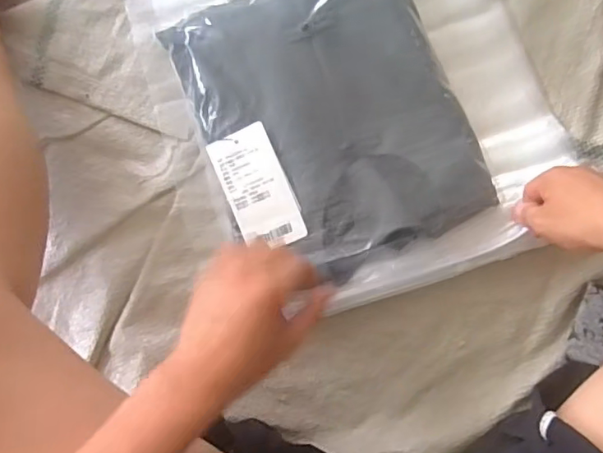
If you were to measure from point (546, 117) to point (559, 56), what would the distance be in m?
0.080

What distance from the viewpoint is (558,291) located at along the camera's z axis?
0.553 metres

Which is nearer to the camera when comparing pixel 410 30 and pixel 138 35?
pixel 410 30

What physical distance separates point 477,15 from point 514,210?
0.233m

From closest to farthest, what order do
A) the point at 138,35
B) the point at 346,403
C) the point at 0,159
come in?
the point at 0,159 < the point at 346,403 < the point at 138,35

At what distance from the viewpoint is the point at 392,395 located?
56.8 centimetres

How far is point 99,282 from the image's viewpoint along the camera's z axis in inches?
24.00

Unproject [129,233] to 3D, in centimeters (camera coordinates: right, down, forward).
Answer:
(-18.4, 0.6, 61.2)

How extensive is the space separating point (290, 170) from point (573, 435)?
1.102 ft

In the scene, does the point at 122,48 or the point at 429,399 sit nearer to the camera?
the point at 429,399

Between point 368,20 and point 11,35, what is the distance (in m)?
0.414

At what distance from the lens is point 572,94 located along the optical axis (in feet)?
1.867

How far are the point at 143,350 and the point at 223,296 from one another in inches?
7.51

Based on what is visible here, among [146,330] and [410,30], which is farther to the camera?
[146,330]

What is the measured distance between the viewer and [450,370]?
1.853 ft

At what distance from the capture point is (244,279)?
0.446 meters

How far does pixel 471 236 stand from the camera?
1.770ft

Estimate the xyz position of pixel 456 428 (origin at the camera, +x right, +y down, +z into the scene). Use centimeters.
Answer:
(15.5, 20.0, 53.5)

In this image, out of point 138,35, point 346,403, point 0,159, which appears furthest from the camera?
point 138,35

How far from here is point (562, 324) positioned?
1.789 ft

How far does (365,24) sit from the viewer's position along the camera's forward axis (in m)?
0.535

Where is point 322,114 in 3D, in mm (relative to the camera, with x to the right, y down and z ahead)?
(22, -113, 538)

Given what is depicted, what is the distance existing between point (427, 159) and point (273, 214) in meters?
0.162
